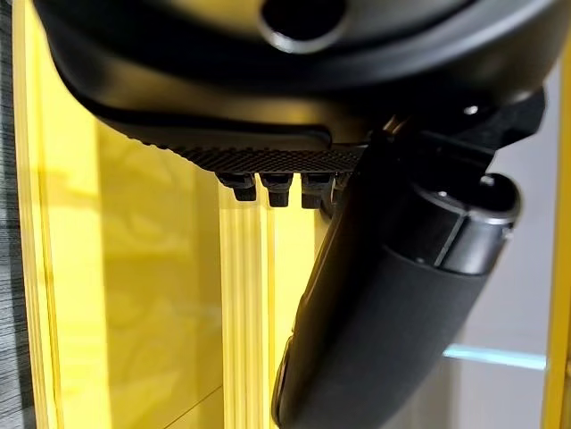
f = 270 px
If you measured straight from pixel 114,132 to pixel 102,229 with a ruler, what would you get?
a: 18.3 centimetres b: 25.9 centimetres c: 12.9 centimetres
a

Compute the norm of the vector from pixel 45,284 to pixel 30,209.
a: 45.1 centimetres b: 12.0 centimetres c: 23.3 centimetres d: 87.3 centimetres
b

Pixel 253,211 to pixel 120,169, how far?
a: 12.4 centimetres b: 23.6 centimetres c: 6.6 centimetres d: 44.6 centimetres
d

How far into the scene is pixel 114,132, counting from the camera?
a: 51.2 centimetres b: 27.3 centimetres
a

